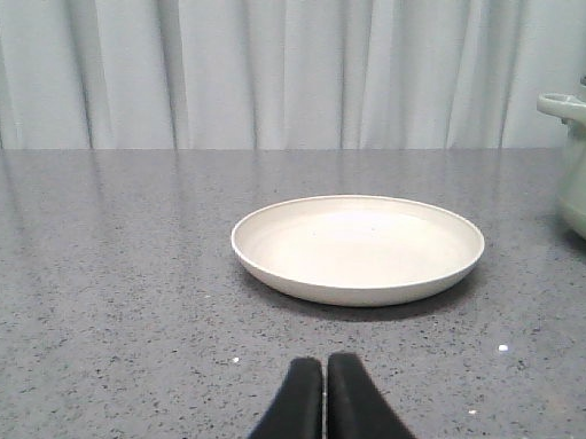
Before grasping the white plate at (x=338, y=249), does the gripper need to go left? nope
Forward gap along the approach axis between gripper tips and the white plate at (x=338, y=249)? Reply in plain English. Ignoring sideways offset, the white plate at (x=338, y=249) is ahead of the fingertips along the gripper's axis by 34.0 centimetres.
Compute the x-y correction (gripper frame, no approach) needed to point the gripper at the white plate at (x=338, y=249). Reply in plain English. The alignment correction needed for the white plate at (x=338, y=249) in the gripper frame is 2.2 centimetres to the right and 9.9 centimetres down.
